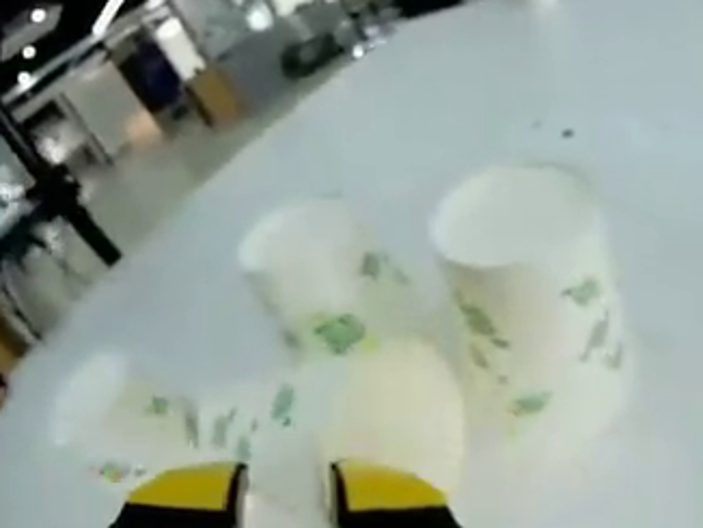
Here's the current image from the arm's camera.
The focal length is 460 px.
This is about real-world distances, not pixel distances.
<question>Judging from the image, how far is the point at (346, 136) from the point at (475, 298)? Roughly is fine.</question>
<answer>About 0.41 m.</answer>
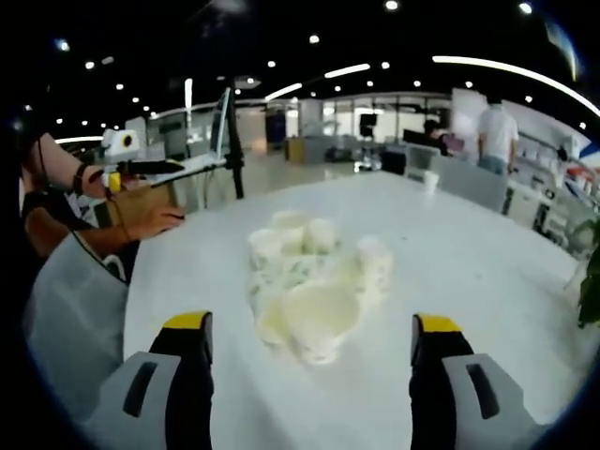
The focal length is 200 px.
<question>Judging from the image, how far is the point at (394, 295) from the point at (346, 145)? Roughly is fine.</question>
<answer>About 5.64 m.</answer>
